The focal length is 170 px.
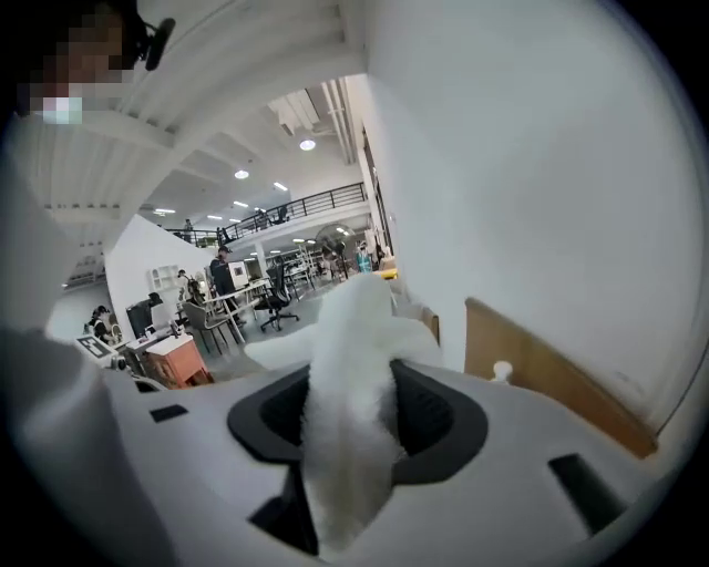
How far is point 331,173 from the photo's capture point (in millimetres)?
5833

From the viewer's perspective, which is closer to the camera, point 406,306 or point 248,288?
point 406,306

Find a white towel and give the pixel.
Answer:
(346, 331)

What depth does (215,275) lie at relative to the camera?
2.333 metres

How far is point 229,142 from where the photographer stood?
12.189 feet

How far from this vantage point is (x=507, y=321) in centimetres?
32.8

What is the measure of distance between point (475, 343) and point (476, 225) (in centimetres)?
40.2

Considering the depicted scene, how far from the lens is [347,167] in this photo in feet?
18.898

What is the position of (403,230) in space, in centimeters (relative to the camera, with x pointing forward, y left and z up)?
(145.0, -44.8, 42.8)

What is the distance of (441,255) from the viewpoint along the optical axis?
745 mm

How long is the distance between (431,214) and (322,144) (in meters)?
6.599

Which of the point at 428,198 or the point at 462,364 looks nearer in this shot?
the point at 462,364

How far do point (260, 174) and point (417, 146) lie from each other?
7.114m

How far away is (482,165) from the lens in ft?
1.039

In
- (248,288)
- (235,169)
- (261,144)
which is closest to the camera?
(248,288)

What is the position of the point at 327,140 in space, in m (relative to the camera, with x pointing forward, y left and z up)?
(5.082, 0.992, 5.085)

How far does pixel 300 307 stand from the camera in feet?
12.085

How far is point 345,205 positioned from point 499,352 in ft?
21.797
